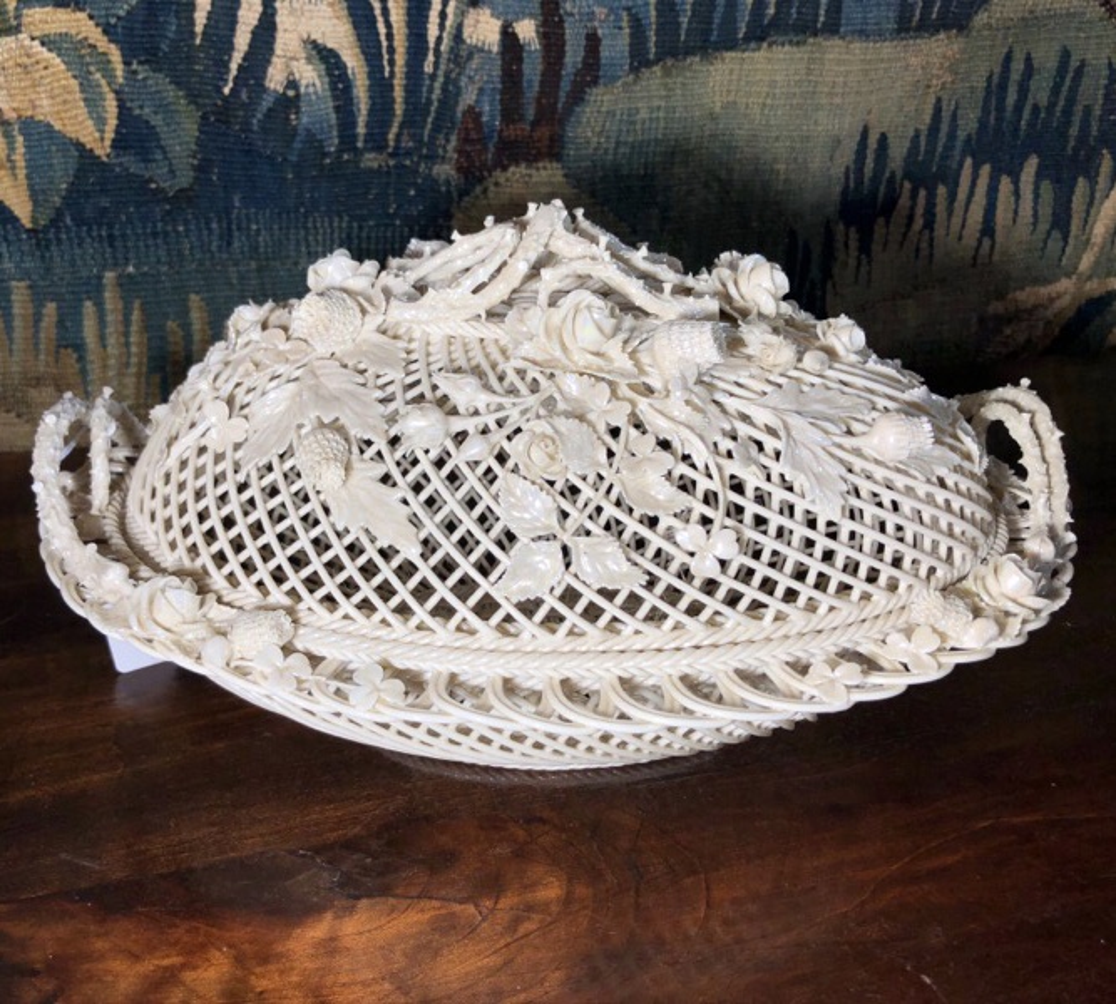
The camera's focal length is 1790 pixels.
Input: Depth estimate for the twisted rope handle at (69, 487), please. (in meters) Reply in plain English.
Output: The camera is separated from the twisted rope handle at (69, 487) by 0.570 m.
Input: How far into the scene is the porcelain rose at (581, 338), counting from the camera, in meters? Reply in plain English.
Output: The distance from the camera to the porcelain rose at (581, 338) is 0.514 m.
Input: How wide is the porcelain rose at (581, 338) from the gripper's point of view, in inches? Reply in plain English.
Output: The breadth of the porcelain rose at (581, 338) is about 1.0 in.
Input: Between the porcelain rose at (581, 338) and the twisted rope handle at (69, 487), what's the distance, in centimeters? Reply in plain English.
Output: The direct distance between the porcelain rose at (581, 338) and the twisted rope handle at (69, 487) works out to 17.7 cm.
